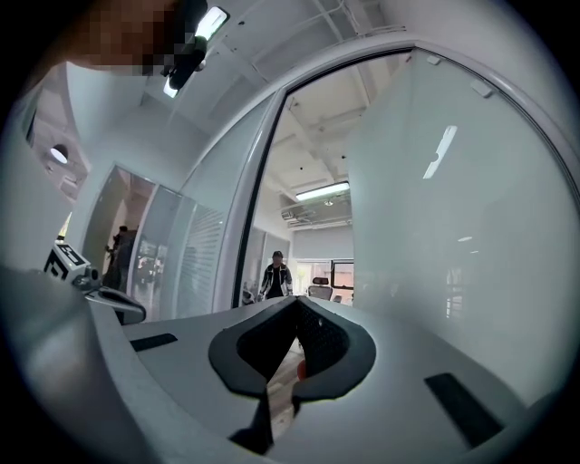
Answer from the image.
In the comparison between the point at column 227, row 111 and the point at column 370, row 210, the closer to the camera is the point at column 370, row 210.
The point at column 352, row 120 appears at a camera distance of 171 cm.
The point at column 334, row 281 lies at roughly 391 cm from the camera.
